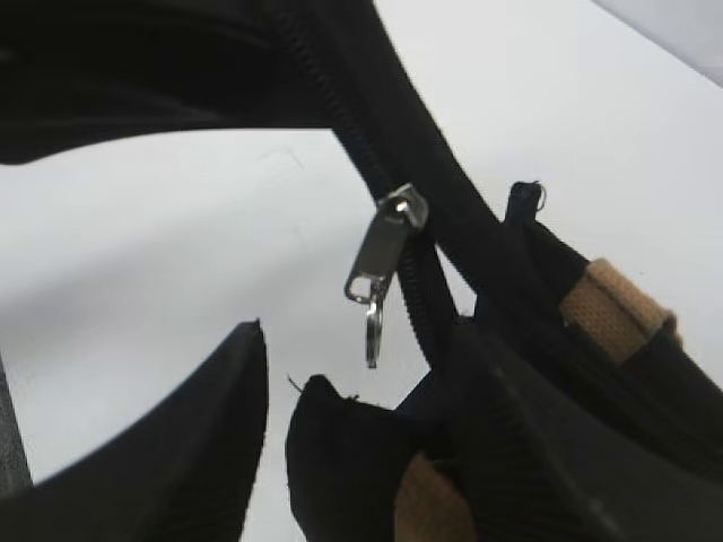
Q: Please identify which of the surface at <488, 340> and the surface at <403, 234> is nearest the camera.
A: the surface at <488, 340>
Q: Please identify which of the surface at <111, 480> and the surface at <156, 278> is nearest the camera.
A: the surface at <111, 480>
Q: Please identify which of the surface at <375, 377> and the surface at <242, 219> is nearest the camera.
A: the surface at <375, 377>
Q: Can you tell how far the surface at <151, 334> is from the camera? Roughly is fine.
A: ~37 centimeters
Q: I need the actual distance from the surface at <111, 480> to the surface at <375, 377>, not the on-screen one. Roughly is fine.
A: ~29 centimeters
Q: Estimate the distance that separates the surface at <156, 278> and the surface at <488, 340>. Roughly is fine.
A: ~34 centimeters
